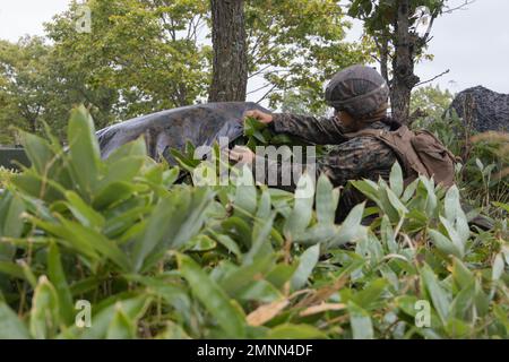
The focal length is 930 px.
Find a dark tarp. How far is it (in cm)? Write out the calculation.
Location: (179, 127)
Edges: (100, 143), (267, 111)
Size in pixels = sqrt((267 - 100)**2 + (143 - 111)**2) = 170 px
True size ~ 79.8 cm
Distance = focal length * true size / size in pixels = 930 * 79.8 / 170 = 436.6 cm
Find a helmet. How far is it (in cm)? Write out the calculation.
Location: (357, 91)
Edges: (326, 91), (388, 92)
Size in pixels = sqrt((388 - 326)**2 + (92 - 91)**2) = 62 px
True size ~ 27.1 cm
Distance = focal length * true size / size in pixels = 930 * 27.1 / 62 = 406.5 cm
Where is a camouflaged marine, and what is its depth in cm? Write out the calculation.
Location: (364, 136)
Edges: (247, 113), (453, 172)
Size in pixels = sqrt((453 - 247)**2 + (172 - 113)**2) = 214 px
True size ~ 92.4 cm
Distance = focal length * true size / size in pixels = 930 * 92.4 / 214 = 401.6 cm
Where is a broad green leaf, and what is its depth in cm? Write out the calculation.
Location: (83, 151)
Edges: (79, 106), (87, 194)
Size in pixels = sqrt((87 - 79)**2 + (194 - 106)**2) = 88 px
True size ~ 20.8 cm
Distance = focal length * true size / size in pixels = 930 * 20.8 / 88 = 219.8 cm
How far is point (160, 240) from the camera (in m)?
2.186
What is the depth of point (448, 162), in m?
3.980
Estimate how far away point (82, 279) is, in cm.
219.1
